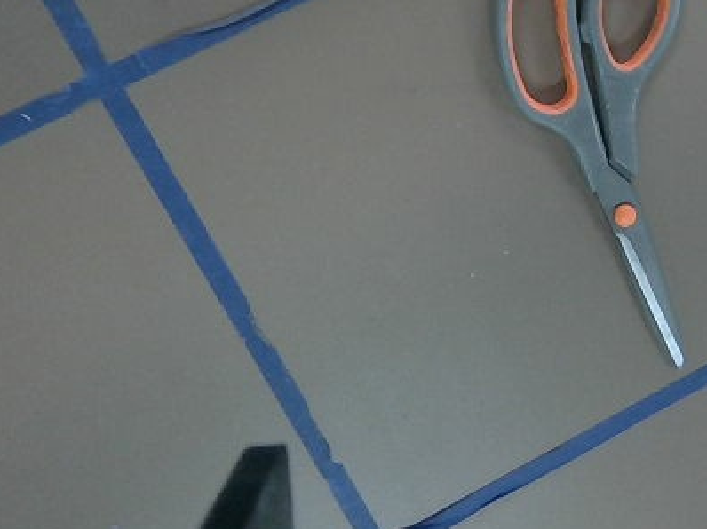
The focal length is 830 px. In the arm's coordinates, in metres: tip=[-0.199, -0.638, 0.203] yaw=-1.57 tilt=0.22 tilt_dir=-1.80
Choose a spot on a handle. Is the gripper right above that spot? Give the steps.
Handle: at (571, 116)
Going straight down, the gripper lands at: (410, 232)
Offset right in the image ≈ 0.065 m
Offset up in the image ≈ 0.047 m
Image right, in the arm's axes = (cos(yaw), sin(yaw)) = (cos(-1.57), sin(-1.57)) = (0.001, -1.000)
Image up, in the arm's axes = (-sin(yaw), cos(yaw)) = (1.000, 0.001)
Move = offset right × image right + offset up × image up = 0.065 × (0.001, -1.000) + 0.047 × (1.000, 0.001) = (0.047, -0.065) m
Goal = tip + move = (-0.199, -0.638) + (0.047, -0.065) = (-0.152, -0.703) m
Length of the move = √(0.047² + (-0.065)²) = 0.080 m
Lined up (within 0.02 m)? 0.080 ≥ 0.02, so no
